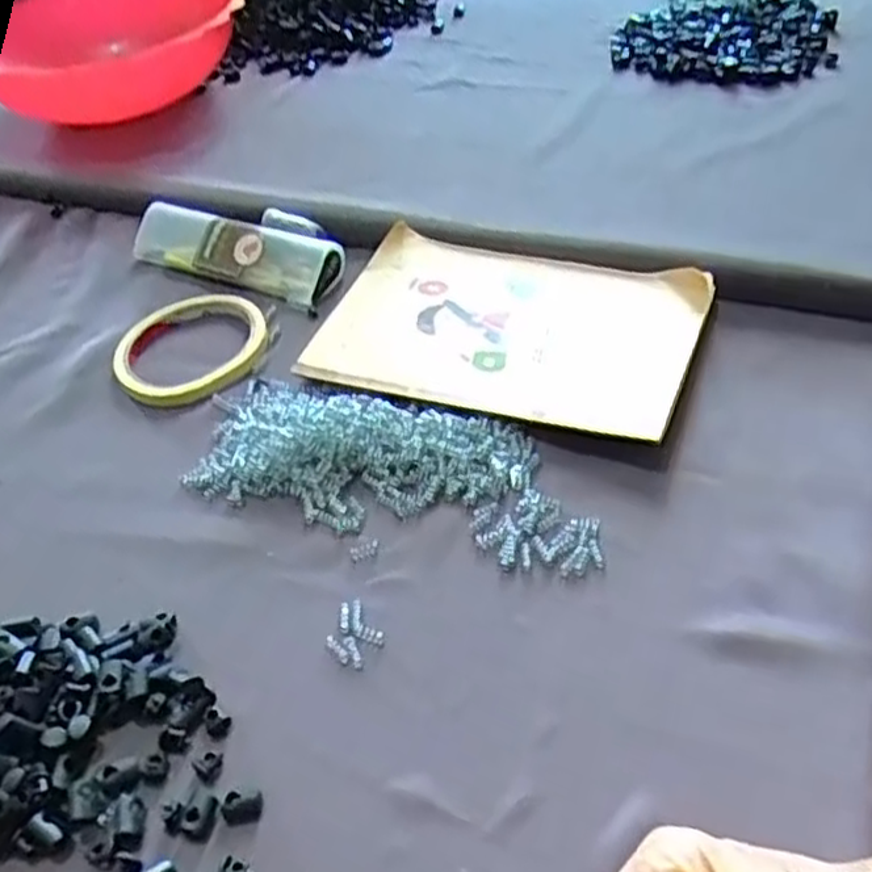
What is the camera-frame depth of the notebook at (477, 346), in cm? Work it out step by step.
Edge pixels: (333, 308), (691, 367)
Real size parallel to the image plane ≈ 20.4 cm
Apparent size = sqrt((691 - 333)^2 + (367 - 308)^2) = 363 px
Focal length ≈ 880 px
Distance = focal length * real size / apparent size = 880 * 20.4 / 363 = 49.5 cm
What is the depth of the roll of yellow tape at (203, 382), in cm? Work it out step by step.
Edge pixels: (119, 386), (264, 314)
Real size parallel to the image plane ≈ 9.7 cm
Apparent size = sqrt((264 - 119)^2 + (386 - 314)^2) = 162 px
Distance = focal length * real size / apparent size = 880 * 9.7 / 162 = 52.7 cm
